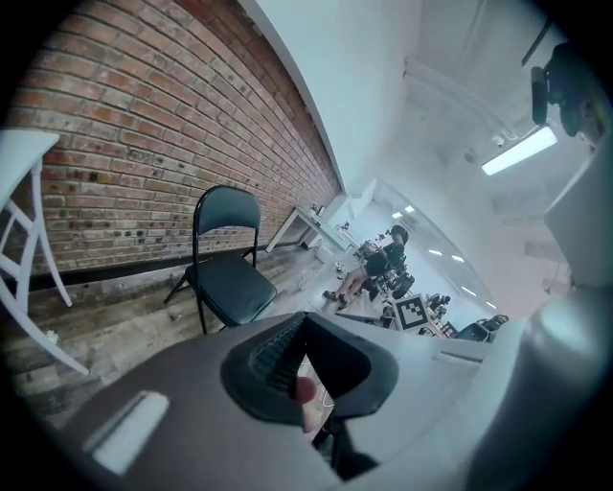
The scene depth at point (357, 151) is 1.63 m.
Measured from the camera, point (175, 258) is 0.83 m away.
The distance from the camera to point (427, 151) comes out to 2.12 m.
The picture puts point (182, 324) at a depth of 0.63 m.
Point (417, 186) sits 2.38 m from the camera.
Relative to the camera, point (360, 306) is deeper than point (376, 290) by 0.65 m.
A string stretched from point (357, 151) to point (182, 324) would measure 2.39 m.
